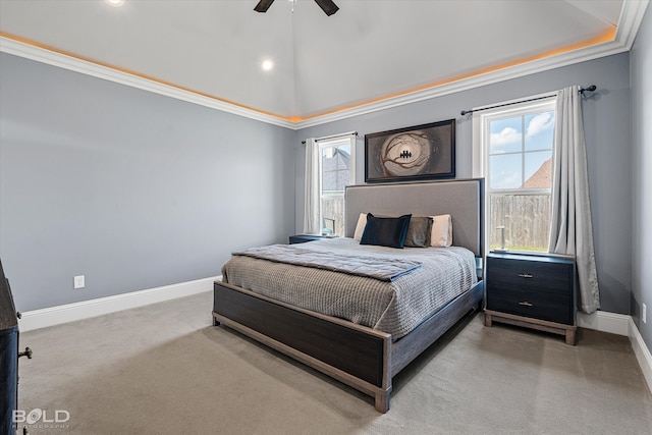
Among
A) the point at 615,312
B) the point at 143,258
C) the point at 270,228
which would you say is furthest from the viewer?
the point at 270,228

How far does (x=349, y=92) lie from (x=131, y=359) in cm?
391

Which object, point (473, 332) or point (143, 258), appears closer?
point (473, 332)

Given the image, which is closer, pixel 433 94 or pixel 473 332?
pixel 473 332

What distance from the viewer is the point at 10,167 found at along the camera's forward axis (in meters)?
2.82

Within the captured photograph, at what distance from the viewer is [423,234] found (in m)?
3.49

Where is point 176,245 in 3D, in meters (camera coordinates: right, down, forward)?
(-1.91, 0.35, 3.99)

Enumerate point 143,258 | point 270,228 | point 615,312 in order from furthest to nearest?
point 270,228 > point 143,258 > point 615,312

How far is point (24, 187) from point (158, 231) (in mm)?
1262

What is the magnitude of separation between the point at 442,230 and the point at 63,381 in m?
3.48

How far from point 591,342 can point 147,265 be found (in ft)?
14.8

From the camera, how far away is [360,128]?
4648 millimetres

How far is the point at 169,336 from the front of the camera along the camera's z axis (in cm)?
276

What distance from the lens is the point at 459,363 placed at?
2291 mm

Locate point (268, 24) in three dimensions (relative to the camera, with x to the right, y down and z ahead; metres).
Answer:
(-0.66, -2.21, 3.58)

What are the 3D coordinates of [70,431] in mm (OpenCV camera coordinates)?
(-1304, 1093, 1595)

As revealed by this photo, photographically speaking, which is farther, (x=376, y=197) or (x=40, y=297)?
(x=376, y=197)

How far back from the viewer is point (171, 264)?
3938mm

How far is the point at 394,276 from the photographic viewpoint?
1932 mm

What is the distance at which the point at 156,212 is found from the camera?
12.4 ft

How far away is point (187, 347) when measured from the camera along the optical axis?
2.54 meters

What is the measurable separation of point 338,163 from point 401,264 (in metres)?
3.06

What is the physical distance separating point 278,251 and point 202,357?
1064 mm
